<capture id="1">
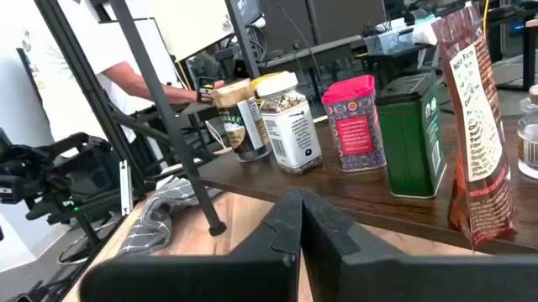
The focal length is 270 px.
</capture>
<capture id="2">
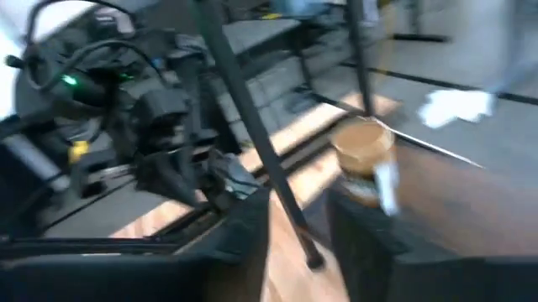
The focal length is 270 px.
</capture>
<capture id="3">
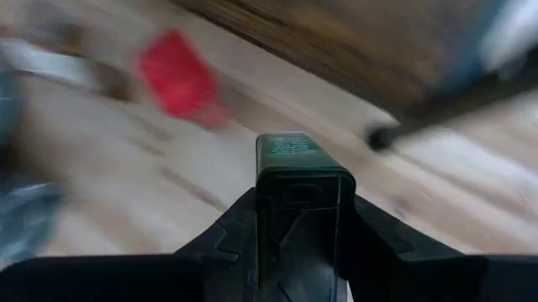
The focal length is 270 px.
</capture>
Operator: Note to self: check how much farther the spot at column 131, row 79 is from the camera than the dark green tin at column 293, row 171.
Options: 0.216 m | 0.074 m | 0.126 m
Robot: 0.216 m
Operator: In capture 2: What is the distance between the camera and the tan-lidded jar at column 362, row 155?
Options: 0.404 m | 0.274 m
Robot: 0.274 m
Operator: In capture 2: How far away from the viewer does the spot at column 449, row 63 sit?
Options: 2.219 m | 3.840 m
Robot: 2.219 m
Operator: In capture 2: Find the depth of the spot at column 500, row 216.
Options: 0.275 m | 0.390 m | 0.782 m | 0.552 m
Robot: 0.275 m
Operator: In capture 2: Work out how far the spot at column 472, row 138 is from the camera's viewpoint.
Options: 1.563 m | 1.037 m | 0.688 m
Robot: 1.563 m
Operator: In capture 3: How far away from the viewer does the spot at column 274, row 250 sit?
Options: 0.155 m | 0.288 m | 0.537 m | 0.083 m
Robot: 0.083 m
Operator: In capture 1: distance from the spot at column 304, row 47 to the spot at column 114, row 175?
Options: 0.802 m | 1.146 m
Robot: 1.146 m
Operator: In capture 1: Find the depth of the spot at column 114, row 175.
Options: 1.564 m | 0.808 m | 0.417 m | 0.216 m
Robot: 0.808 m
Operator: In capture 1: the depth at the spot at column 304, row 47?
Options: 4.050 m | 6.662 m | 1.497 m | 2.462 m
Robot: 1.497 m
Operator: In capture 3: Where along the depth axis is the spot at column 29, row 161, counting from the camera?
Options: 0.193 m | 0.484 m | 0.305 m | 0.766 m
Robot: 0.305 m
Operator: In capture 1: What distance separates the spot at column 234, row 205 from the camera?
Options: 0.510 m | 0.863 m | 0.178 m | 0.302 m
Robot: 0.510 m
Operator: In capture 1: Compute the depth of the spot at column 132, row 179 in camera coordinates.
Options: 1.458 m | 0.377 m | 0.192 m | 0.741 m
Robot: 0.741 m
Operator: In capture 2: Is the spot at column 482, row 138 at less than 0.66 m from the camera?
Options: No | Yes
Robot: No
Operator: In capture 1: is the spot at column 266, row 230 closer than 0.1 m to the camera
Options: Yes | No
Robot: Yes
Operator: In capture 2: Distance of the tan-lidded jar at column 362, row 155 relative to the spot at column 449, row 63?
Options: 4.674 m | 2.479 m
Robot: 2.479 m
